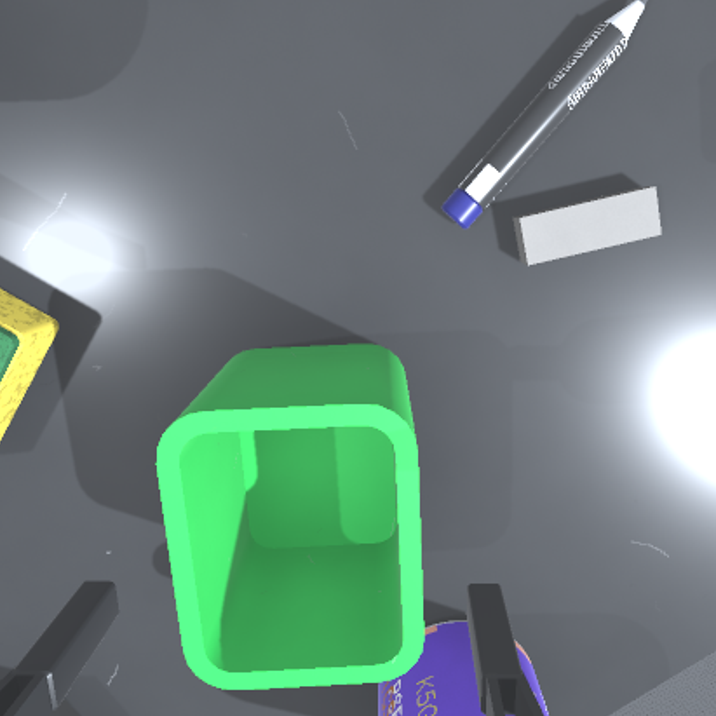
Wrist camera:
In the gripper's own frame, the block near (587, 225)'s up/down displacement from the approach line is 66 mm up.
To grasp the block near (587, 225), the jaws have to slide right.
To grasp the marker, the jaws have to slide right.
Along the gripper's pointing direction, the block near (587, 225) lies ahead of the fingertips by 129 mm.
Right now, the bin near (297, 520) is 145 mm from the gripper tips.
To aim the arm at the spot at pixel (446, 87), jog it 39 mm right and 116 mm up.
